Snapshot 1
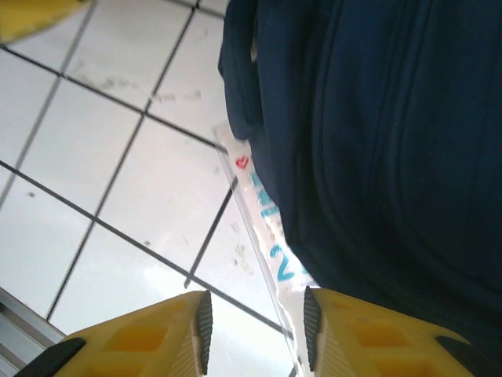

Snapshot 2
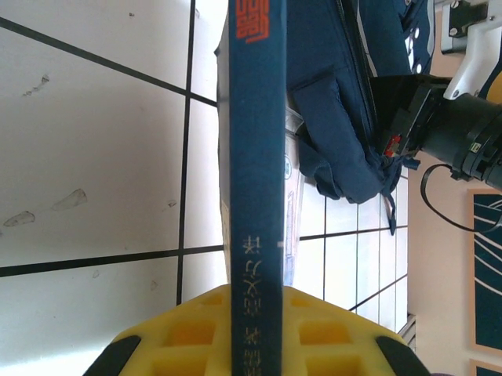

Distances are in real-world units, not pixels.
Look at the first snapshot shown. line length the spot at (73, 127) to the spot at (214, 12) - 161 mm
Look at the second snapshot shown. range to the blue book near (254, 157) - 49 mm
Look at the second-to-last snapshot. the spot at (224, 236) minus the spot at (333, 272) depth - 97 mm
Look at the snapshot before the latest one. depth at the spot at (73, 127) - 278 mm
